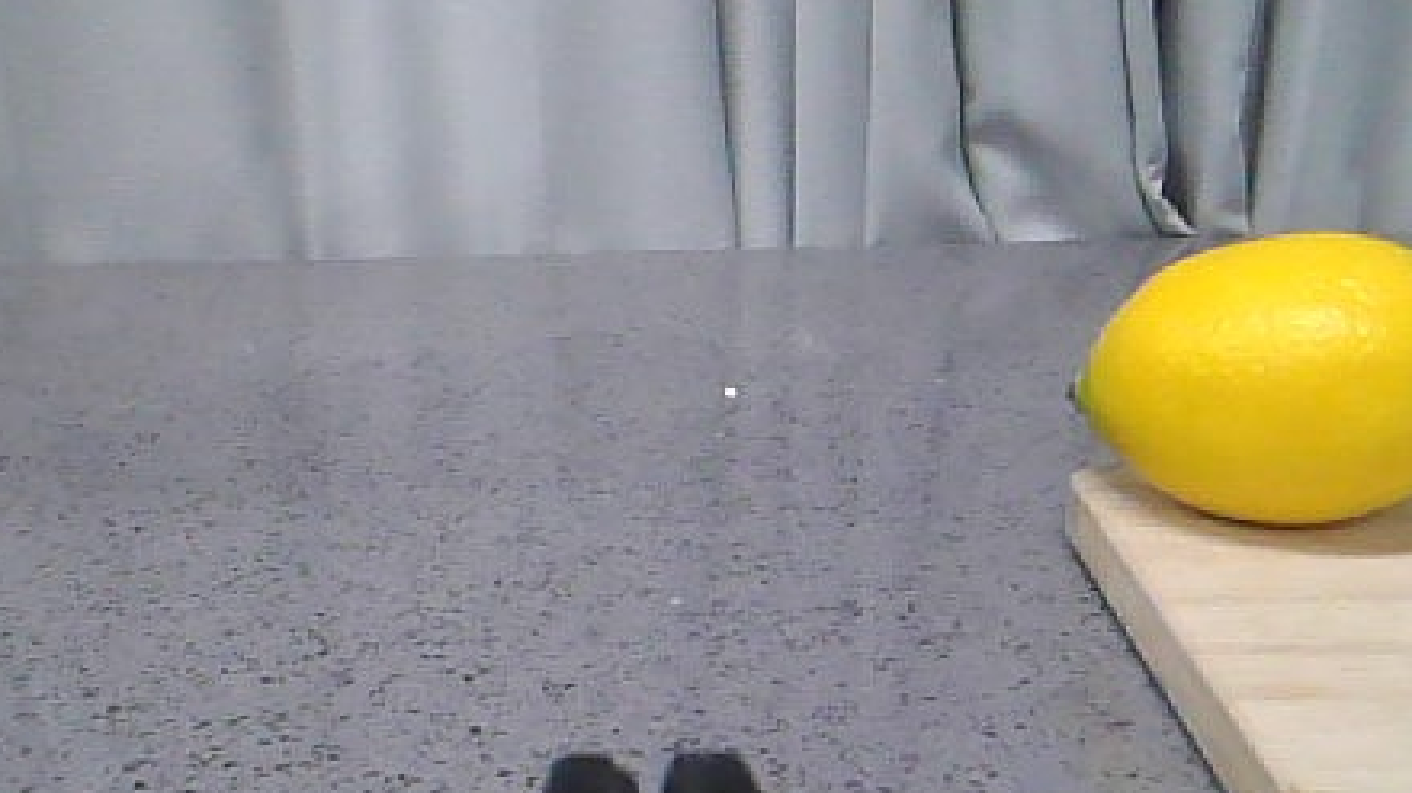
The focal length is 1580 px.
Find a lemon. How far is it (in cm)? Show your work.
Position in the image: (1285, 377)
Edge pixels: (1180, 261), (1411, 492)
Size in pixels = √((1411 - 1180)² + (492 - 261)²) = 327 px
True size ≈ 7.1 cm
Distance from the camera = focal length × true size / size in pixels = 1580 × 7.1 / 327 = 34.3 cm
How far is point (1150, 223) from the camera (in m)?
0.71
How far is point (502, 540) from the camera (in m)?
0.41
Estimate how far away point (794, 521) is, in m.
0.42
